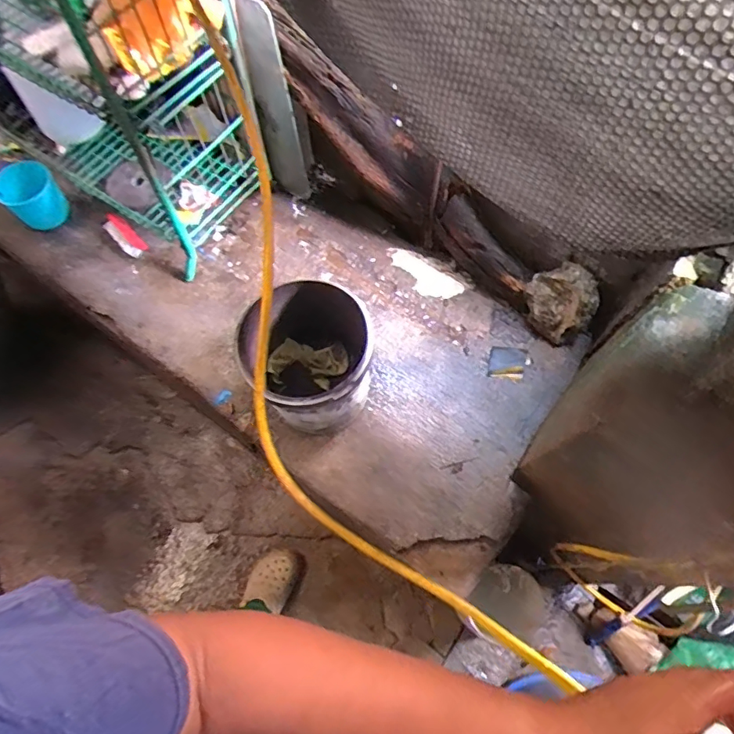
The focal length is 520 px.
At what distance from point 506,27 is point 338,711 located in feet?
1.904

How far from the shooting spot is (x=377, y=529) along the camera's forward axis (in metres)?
0.946

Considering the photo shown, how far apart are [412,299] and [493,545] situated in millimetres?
539

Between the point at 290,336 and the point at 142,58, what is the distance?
0.510 metres

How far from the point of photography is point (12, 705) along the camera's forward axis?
0.235 meters

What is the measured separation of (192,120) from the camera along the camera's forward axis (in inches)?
39.48

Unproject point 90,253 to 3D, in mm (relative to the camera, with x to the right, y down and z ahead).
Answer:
(-694, -284, 1293)

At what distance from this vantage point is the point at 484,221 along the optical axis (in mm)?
1013

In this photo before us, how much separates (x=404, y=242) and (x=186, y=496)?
97.4 cm

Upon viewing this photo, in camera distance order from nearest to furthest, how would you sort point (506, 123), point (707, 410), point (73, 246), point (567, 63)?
point (567, 63), point (506, 123), point (707, 410), point (73, 246)

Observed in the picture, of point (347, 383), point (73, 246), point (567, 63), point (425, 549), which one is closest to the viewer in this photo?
point (567, 63)

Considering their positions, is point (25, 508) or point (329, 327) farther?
point (25, 508)

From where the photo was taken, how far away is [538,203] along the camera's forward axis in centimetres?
64.5

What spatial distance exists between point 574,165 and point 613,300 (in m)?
0.535

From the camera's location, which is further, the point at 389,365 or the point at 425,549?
the point at 389,365

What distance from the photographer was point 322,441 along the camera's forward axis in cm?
103.6

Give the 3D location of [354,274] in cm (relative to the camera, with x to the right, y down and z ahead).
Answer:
(-2.8, -21.4, 119.1)

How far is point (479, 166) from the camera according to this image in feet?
2.181

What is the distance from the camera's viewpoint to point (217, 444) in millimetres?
1613

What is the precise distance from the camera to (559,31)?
440 mm

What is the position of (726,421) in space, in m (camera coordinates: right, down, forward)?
(0.440, 0.067, 0.631)

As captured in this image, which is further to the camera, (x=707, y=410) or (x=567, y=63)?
(x=707, y=410)

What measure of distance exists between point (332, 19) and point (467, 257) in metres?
0.514
